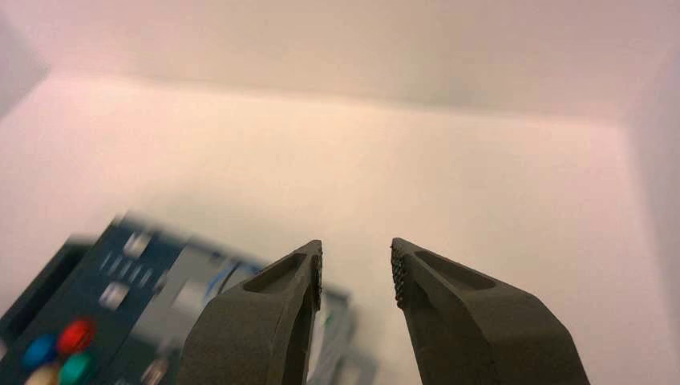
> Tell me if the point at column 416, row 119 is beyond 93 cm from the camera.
no
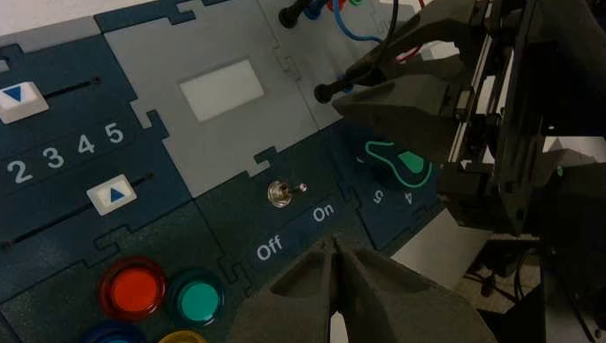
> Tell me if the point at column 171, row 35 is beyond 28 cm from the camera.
no
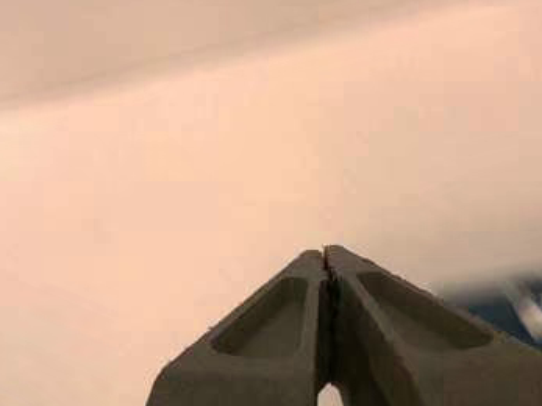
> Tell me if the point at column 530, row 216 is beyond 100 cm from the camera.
no
